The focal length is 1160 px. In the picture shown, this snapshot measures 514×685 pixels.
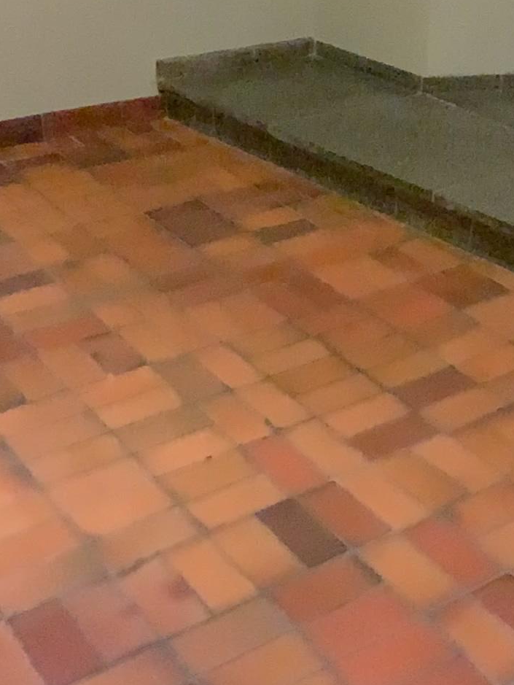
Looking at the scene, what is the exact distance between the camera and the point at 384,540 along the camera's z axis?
225 cm

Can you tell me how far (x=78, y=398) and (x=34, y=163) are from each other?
144cm

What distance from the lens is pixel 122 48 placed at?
4170 millimetres

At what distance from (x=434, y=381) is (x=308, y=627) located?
0.86 m

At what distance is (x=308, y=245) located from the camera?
3369 mm

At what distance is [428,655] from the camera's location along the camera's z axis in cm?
198

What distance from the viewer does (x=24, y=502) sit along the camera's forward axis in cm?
235

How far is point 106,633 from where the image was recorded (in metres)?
2.03

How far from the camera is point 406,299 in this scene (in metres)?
3.07

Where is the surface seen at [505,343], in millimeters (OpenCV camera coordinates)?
(619, 3, 2872)

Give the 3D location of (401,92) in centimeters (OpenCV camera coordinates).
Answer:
(52, -90, 409)

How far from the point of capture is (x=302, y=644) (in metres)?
2.01

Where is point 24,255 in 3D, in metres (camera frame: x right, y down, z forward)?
(-0.66, -0.25, 3.31)

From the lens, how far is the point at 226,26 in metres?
4.36
